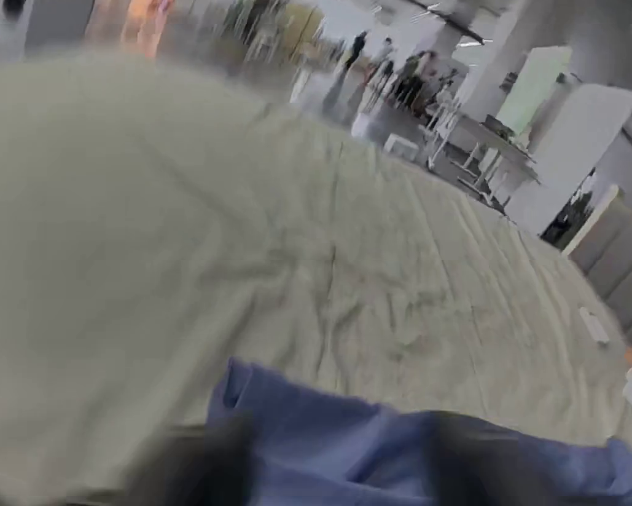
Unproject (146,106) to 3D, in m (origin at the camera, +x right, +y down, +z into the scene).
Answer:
(-0.335, -0.285, 0.600)

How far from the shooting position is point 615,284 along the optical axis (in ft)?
3.10

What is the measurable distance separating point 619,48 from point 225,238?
28.080 feet

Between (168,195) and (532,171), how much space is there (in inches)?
150.06

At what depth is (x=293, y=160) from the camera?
0.66 meters

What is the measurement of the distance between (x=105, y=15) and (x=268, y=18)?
2.81 meters

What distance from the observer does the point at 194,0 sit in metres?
5.49

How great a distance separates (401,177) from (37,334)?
857 mm

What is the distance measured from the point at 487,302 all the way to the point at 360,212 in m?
0.27

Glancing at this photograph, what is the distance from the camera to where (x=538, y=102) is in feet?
10.77

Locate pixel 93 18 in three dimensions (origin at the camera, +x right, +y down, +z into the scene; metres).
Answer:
(-3.480, -3.571, 3.885)

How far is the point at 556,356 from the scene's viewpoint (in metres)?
0.52

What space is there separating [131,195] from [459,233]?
66.5 centimetres

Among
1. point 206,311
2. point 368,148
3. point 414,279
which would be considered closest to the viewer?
point 206,311

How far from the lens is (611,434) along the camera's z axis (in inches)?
15.68

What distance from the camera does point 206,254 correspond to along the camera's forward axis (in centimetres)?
34.9

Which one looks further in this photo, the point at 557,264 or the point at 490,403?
the point at 557,264

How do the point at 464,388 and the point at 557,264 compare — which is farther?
the point at 557,264

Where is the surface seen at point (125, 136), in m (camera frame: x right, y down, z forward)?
(-0.297, -0.181, 0.476)

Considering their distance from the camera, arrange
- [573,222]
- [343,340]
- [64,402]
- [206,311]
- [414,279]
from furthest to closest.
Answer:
[573,222] → [414,279] → [343,340] → [206,311] → [64,402]

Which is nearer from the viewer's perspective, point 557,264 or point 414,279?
point 414,279

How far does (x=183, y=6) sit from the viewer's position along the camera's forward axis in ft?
18.17

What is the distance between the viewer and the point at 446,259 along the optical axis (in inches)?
23.78
